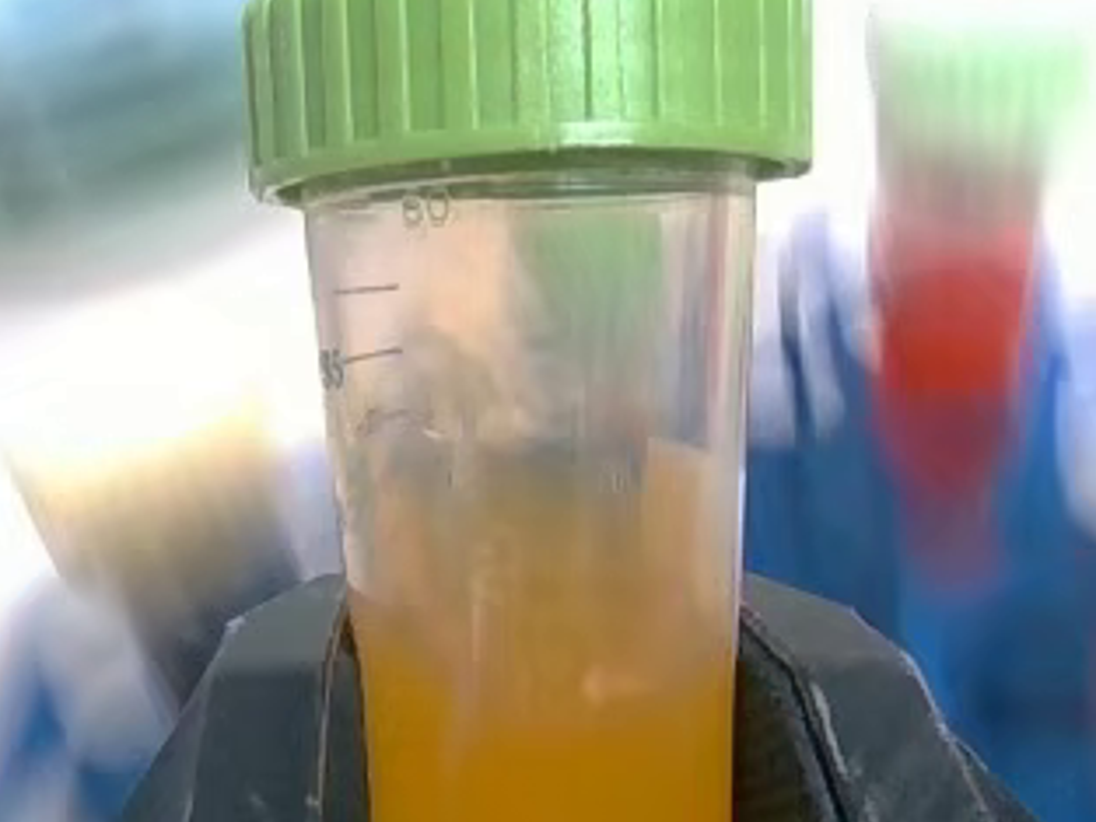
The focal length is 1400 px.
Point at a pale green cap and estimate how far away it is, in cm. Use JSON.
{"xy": [537, 36], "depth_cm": 7.0}
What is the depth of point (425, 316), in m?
0.077
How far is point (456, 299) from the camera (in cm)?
7.6
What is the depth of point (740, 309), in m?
0.081
